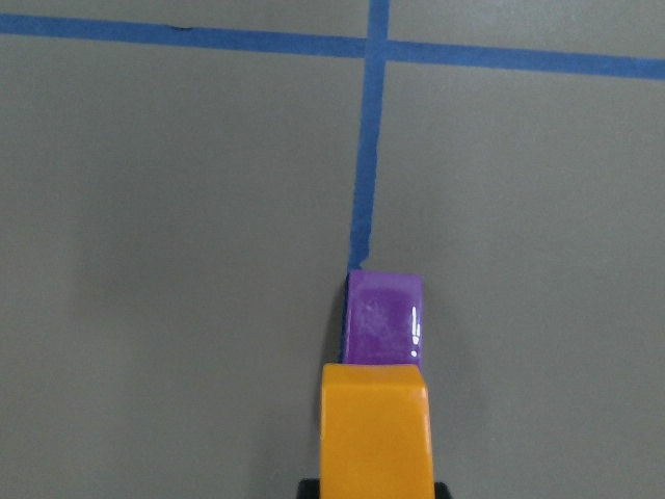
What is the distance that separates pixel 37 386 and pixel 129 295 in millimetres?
61

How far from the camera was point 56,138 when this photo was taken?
0.231 meters

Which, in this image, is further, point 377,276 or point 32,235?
point 32,235

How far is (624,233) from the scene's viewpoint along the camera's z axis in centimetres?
22.4

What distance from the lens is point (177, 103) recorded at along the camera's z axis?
0.231 metres

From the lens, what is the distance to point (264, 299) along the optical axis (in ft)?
0.742

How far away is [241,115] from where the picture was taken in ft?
0.753

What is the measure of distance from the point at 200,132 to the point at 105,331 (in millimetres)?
104

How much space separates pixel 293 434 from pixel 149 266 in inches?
4.09

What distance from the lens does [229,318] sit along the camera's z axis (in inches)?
8.91

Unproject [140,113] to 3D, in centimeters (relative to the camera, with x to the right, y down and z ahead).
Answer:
(-9.3, -6.4, 23.1)

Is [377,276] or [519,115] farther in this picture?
[519,115]

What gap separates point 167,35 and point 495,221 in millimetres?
180

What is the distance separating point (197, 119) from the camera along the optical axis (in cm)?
23.0

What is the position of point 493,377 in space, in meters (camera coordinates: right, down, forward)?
(0.074, 0.060, 0.223)

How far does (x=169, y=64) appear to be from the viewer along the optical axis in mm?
231

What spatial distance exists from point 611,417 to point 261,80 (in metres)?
0.227

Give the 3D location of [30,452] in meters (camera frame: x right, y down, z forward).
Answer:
(-0.144, 0.097, 0.226)

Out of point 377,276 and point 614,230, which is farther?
point 614,230

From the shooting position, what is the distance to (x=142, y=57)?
23.2 cm

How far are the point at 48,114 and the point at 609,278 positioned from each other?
278 millimetres
